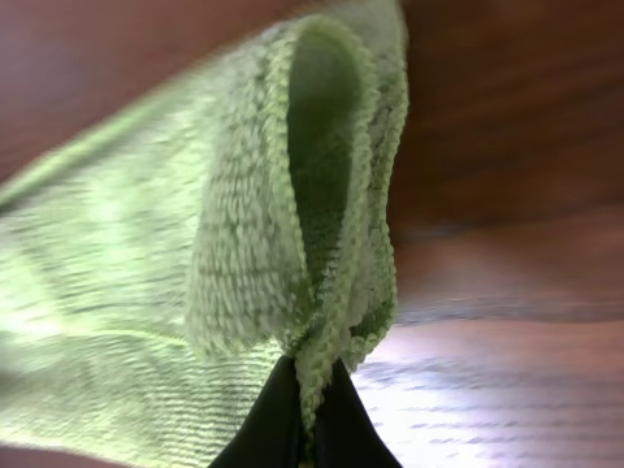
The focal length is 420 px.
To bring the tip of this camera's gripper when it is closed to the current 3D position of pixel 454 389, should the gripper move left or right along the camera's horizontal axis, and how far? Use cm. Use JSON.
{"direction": "right", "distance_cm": 4.6}

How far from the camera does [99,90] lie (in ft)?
0.574

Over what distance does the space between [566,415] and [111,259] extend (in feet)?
0.542

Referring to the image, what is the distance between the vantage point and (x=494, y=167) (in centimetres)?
11.9

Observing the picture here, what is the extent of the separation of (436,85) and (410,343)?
80mm

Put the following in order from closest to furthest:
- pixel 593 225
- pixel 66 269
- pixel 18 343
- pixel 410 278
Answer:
pixel 593 225, pixel 410 278, pixel 66 269, pixel 18 343

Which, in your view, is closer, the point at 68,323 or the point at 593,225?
the point at 593,225

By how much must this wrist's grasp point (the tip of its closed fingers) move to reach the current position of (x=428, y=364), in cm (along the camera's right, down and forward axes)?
(3.9, 0.7, 4.1)

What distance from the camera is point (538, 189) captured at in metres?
0.115

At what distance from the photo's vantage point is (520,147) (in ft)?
0.378

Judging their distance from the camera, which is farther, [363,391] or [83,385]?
[83,385]

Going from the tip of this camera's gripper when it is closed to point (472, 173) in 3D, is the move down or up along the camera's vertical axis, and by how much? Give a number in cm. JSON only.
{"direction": "up", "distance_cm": 5.2}

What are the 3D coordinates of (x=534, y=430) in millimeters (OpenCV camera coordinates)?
(66, 59, 125)

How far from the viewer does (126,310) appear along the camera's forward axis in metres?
0.173

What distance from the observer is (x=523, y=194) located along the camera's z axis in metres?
0.117

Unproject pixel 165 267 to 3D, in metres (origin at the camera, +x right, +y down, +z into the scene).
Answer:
(-0.055, 0.012, 0.158)

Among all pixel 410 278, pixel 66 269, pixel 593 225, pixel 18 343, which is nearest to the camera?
pixel 593 225

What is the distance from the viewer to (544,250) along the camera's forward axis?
117mm

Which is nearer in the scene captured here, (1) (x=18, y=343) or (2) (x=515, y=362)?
(2) (x=515, y=362)

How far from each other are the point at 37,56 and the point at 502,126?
19.7 cm

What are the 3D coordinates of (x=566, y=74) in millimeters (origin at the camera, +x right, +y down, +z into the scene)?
(66, -41, 109)

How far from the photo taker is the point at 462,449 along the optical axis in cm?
13.5

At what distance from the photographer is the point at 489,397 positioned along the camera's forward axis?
12.9 cm

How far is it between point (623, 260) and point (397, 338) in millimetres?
66

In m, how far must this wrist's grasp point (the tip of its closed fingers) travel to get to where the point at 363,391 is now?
0.058
